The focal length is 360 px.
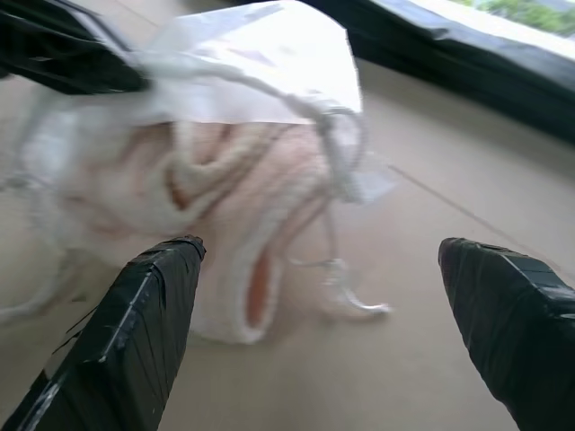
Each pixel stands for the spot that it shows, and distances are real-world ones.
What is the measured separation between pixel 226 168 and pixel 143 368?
0.081 meters

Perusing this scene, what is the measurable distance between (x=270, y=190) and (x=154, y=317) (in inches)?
2.94

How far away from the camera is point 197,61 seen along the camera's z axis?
12.8cm

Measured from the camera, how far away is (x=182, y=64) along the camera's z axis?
128mm

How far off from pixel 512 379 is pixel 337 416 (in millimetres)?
95

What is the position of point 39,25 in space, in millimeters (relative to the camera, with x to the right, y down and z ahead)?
(-84, -67, 123)

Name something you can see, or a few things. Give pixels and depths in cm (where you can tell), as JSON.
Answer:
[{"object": "towel", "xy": [235, 192], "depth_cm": 13.6}, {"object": "thin cord", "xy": [337, 270]}]

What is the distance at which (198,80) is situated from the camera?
0.428ft

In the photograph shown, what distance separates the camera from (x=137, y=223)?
0.455ft

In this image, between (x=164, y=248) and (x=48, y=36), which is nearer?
(x=164, y=248)

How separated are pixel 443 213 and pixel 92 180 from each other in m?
0.206

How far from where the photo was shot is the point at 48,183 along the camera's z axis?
0.139m

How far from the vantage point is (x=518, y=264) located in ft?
0.231

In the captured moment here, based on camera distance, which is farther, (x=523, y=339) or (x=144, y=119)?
(x=144, y=119)

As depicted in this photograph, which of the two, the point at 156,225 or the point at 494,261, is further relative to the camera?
the point at 156,225

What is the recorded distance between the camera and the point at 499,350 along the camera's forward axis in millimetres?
72

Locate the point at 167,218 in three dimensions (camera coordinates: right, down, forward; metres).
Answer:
(-0.043, 0.001, 0.134)

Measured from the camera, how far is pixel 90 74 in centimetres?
13.0
